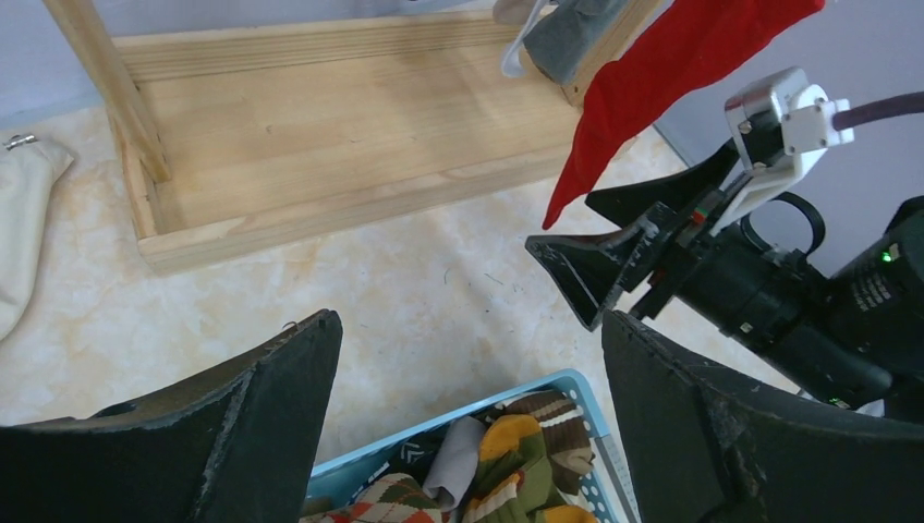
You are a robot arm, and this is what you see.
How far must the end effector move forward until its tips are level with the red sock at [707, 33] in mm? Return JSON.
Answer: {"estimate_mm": 130}
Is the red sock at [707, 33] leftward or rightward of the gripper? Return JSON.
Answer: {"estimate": "right"}
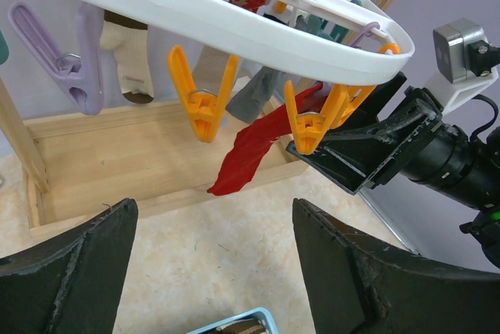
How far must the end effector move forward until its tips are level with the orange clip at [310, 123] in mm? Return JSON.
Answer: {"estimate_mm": 66}
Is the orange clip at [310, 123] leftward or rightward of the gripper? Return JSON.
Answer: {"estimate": "right"}
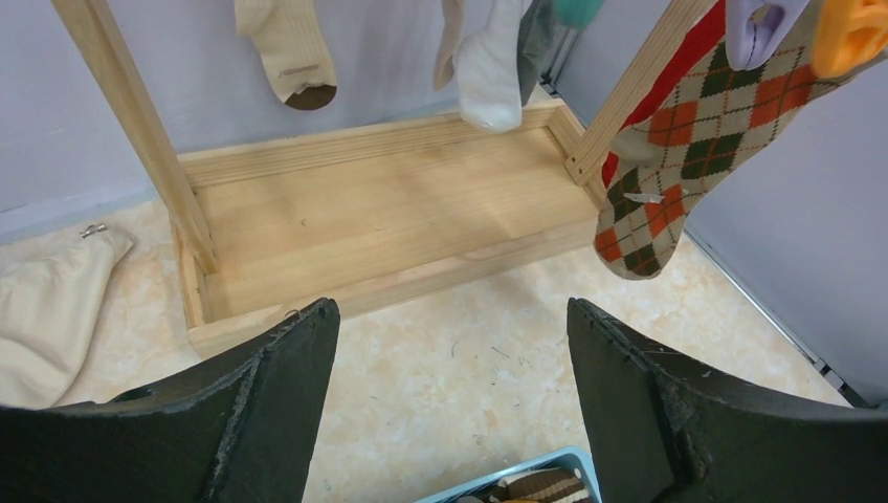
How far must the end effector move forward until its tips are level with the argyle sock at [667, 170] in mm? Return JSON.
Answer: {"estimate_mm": 172}
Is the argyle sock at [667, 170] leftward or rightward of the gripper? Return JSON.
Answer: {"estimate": "right"}
